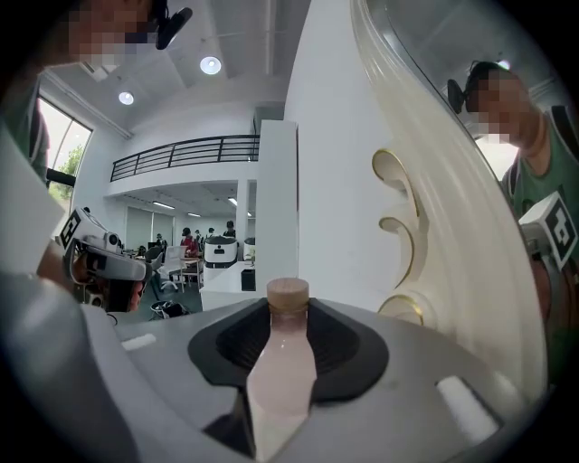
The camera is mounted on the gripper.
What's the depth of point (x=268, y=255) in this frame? Estimated at 0.774m.
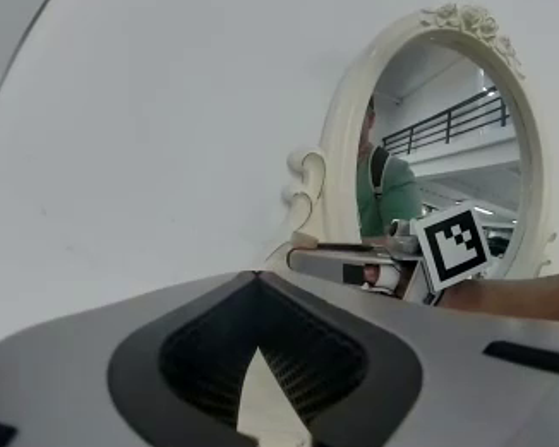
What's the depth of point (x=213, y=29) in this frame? Estimated at 0.375m.
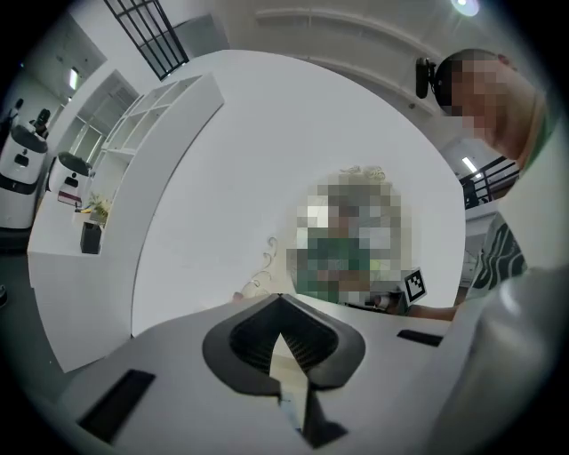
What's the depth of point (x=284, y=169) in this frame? Estimated at 0.569m.
